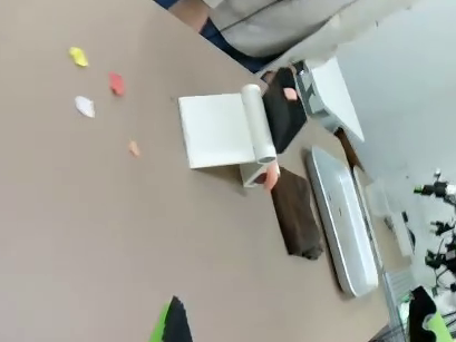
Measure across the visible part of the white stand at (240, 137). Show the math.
True size ≈ 10.8 cm
Opposite edges: (187, 147), (270, 132)
Size in pixels = √((270 - 187)² + (147 - 132)²) = 84 px
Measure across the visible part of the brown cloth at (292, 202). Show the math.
True size ≈ 16.6 cm
Opposite edges: (286, 171), (304, 257)
Size in pixels = √((304 - 286)² + (257 - 171)²) = 88 px
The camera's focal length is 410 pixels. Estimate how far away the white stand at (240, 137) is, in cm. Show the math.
Distance from the camera = focal length × true size / size in pixels = 410 × 10.8 / 84 = 52.7 cm
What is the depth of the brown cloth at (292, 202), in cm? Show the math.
Distance from the camera = focal length × true size / size in pixels = 410 × 16.6 / 88 = 77.3 cm
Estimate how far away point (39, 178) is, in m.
0.294
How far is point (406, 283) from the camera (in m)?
2.575
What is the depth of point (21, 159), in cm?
28.3
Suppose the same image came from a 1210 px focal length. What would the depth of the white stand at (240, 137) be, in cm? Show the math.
Distance from the camera = focal length × true size / size in pixels = 1210 × 10.8 / 84 = 155.6 cm
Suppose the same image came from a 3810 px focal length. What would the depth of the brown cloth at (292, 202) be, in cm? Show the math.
Distance from the camera = focal length × true size / size in pixels = 3810 × 16.6 / 88 = 718.7 cm
